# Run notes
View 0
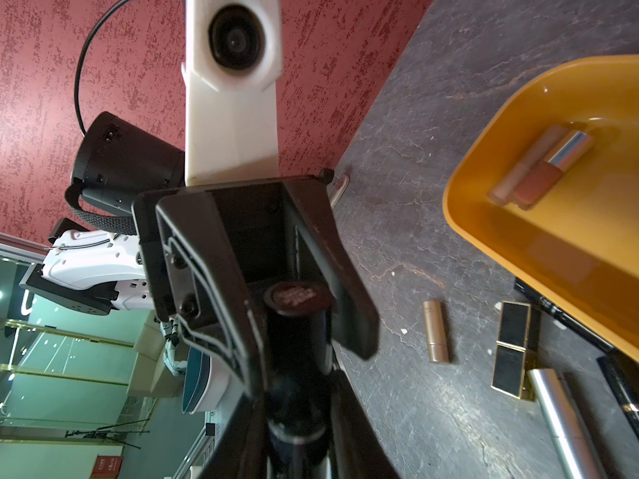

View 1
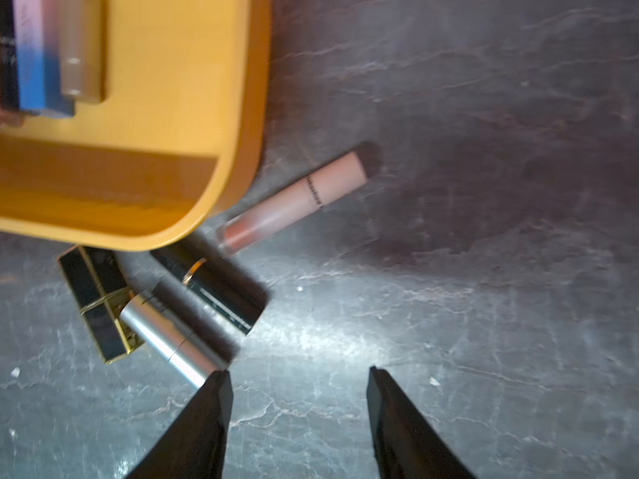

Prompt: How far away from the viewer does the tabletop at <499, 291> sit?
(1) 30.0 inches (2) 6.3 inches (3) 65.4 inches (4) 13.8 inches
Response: (2)

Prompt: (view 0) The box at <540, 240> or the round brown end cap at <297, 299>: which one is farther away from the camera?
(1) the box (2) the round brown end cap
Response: (1)

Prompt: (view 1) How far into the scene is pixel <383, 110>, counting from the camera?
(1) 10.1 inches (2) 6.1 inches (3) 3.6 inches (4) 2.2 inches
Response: (2)

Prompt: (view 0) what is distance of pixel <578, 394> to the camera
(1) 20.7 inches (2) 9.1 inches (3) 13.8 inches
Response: (2)

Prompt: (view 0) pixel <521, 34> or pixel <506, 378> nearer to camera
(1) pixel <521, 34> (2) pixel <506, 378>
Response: (2)

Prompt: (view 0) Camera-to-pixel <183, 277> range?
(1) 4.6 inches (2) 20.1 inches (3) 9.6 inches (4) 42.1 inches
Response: (1)

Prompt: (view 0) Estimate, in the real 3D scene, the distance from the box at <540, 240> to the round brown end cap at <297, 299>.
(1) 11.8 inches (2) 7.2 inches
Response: (1)

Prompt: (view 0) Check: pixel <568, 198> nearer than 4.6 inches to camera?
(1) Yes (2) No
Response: (2)

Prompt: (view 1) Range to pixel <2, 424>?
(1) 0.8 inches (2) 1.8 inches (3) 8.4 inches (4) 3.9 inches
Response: (3)

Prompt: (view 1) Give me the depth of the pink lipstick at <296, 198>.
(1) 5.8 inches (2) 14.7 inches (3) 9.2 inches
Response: (1)

